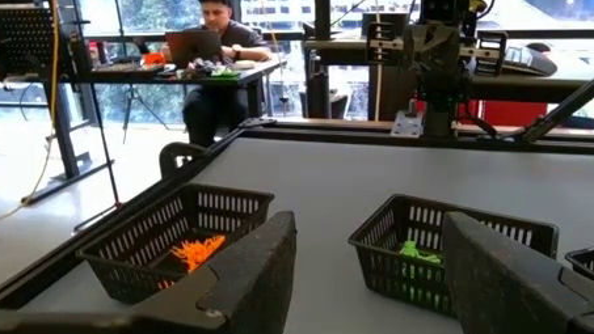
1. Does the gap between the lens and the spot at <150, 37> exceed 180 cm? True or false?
true
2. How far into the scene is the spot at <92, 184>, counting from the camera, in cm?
281
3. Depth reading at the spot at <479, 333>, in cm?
9
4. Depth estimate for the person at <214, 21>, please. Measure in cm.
260
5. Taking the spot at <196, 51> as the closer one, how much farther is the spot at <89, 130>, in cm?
73
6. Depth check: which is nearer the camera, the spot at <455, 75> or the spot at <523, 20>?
spot at <455, 75>
